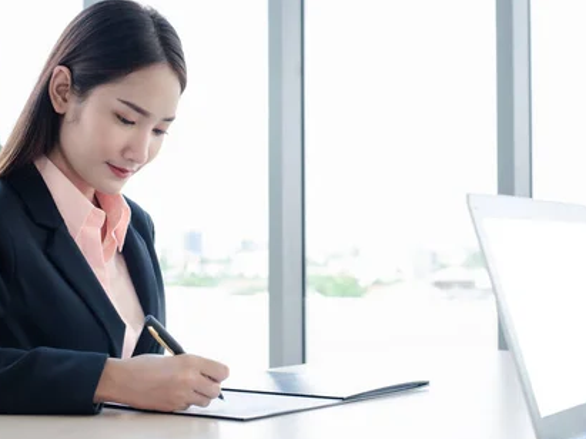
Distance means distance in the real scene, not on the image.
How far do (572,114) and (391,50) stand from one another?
21.7 inches

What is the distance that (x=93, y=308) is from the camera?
1.49m

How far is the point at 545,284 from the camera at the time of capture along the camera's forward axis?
3.48ft

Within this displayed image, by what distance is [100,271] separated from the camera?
5.32 ft

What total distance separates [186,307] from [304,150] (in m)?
0.64

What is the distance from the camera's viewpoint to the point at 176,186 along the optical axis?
131 inches

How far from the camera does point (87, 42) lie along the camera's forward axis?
1.62 metres

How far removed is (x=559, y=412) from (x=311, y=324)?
221 centimetres

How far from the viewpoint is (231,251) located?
3222 mm

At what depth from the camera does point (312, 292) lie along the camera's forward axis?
10.3 ft

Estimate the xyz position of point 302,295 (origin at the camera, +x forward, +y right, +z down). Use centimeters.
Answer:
(313, 3, 23)

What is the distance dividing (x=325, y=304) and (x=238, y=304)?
0.96ft

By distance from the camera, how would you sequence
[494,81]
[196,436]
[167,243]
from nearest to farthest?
[196,436]
[494,81]
[167,243]

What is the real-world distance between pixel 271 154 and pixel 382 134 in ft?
1.21

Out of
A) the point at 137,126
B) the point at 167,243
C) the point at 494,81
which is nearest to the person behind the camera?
the point at 137,126

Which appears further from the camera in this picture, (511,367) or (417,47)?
(417,47)

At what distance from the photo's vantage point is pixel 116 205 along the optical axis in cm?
171

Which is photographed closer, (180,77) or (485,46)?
(180,77)

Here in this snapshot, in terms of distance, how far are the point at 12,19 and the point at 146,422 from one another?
3070 mm

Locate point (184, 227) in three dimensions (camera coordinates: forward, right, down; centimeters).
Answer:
(330, -35, 3)

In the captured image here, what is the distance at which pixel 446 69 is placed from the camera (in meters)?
2.87

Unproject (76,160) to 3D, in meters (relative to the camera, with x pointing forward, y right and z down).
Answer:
(1.63, -0.35, -0.09)

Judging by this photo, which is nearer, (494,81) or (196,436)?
(196,436)
